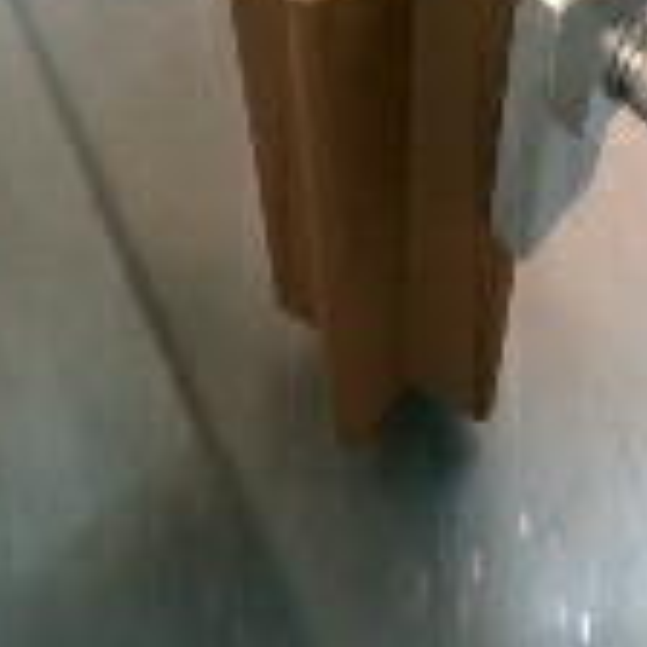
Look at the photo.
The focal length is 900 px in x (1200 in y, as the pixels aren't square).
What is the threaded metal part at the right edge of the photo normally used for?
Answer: A threaded part like that is normally used for fastening pieces together.
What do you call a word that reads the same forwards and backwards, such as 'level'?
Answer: A palindrome
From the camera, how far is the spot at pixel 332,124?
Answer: approx. 12.2 centimeters
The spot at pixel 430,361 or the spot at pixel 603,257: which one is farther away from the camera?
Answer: the spot at pixel 603,257
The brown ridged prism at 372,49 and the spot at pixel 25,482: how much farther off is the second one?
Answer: approx. 4.8 centimeters
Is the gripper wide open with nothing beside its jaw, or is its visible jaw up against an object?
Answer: Up against an object
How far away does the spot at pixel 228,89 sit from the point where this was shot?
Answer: approx. 25.3 centimeters
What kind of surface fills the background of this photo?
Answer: A shiny, brushed metal-like surface
